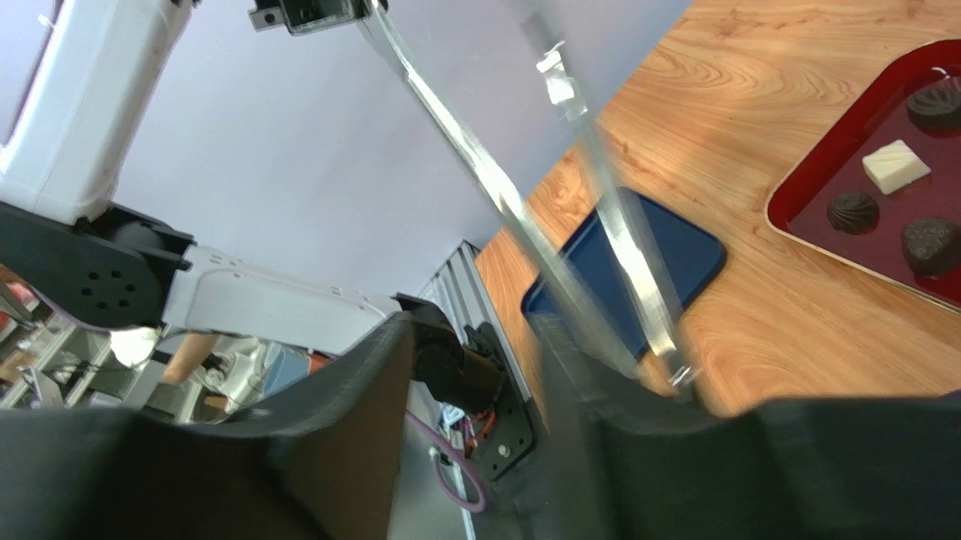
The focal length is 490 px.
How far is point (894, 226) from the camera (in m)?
0.31
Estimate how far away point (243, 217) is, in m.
0.72
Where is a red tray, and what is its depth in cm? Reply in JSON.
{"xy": [829, 175], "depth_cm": 36.5}
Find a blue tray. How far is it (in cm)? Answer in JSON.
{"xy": [692, 250], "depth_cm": 43.3}
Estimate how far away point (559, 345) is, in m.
0.11
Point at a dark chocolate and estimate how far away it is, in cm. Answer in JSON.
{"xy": [935, 100], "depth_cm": 32.0}
